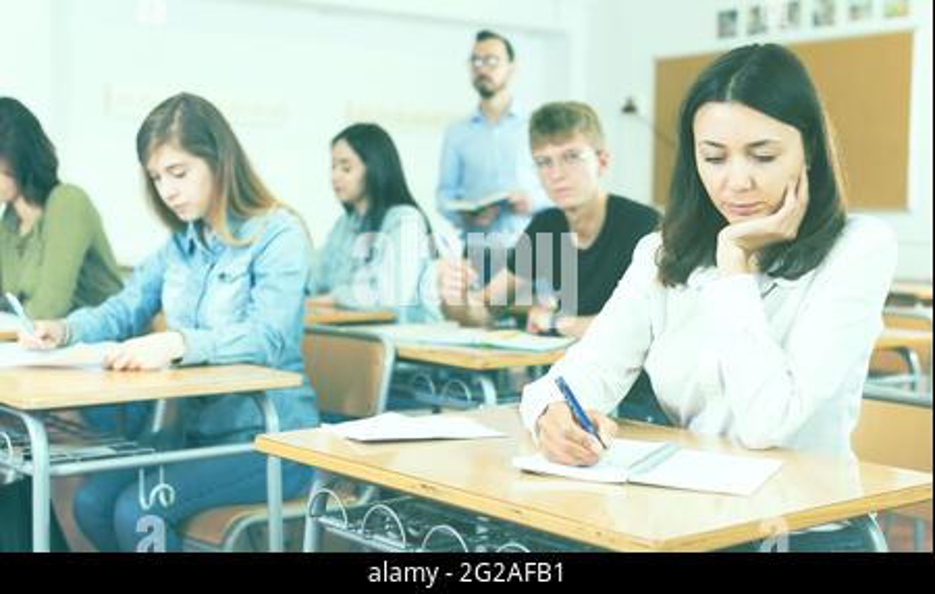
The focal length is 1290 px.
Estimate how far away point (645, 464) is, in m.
1.394
